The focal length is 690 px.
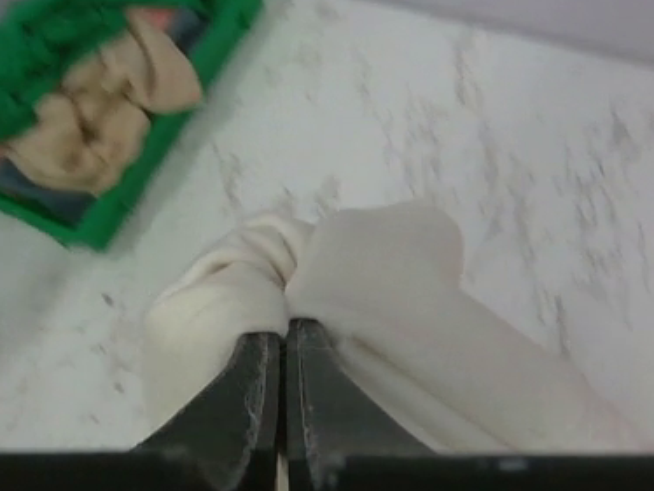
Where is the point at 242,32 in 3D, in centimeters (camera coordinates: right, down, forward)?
(-9.4, -23.6, 74.9)

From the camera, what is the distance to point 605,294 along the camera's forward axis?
1.850 feet

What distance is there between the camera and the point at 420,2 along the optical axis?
725 millimetres

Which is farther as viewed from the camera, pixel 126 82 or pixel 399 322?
pixel 126 82

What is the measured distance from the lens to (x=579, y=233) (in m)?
0.59

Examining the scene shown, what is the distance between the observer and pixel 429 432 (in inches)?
5.93

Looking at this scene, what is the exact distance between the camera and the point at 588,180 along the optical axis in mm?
612

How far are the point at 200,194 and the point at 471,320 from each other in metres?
0.53

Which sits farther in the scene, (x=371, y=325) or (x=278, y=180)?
(x=278, y=180)

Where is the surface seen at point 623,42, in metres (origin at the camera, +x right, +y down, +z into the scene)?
(0.277, -0.190, 0.647)

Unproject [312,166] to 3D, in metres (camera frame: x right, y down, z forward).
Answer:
(-0.015, -0.077, 0.669)

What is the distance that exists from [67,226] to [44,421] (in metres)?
0.18

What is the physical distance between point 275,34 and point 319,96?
109mm

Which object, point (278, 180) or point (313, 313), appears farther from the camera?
point (278, 180)

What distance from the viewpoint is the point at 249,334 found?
0.428 ft

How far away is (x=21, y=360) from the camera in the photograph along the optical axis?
626mm

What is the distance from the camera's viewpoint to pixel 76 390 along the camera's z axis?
0.60 metres

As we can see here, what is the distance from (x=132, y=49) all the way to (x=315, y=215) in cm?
24.2

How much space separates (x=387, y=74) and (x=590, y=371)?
0.35 metres

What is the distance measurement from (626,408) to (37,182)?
55.3 centimetres

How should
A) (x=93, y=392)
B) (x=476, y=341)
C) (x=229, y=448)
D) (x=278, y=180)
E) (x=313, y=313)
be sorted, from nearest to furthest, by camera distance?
(x=229, y=448), (x=313, y=313), (x=476, y=341), (x=93, y=392), (x=278, y=180)

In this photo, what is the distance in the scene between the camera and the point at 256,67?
2.426 ft

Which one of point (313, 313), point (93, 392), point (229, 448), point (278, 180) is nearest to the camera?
point (229, 448)
